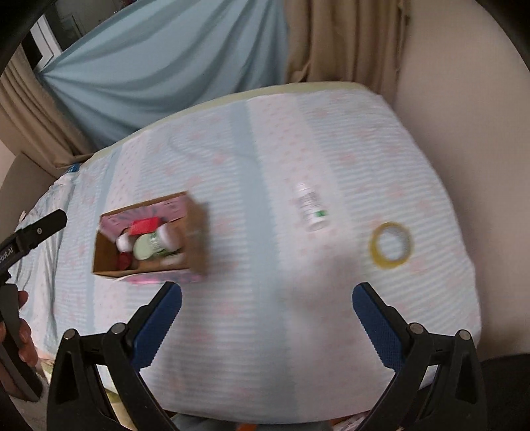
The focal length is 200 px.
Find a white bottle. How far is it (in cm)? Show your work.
Location: (310, 207)
Edges: (297, 185), (322, 227)
Apparent size = √((322 - 297)² + (227 - 185)²) = 49 px
True size ≈ 10.4 cm
Distance = focal length · true size / apparent size = 200 · 10.4 / 49 = 42.4 cm
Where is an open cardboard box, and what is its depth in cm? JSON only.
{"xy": [195, 232], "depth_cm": 40.7}
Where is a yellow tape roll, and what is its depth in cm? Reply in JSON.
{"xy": [392, 244], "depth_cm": 37.4}
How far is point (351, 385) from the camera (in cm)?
27.7
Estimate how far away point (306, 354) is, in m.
0.324
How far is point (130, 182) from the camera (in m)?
0.583
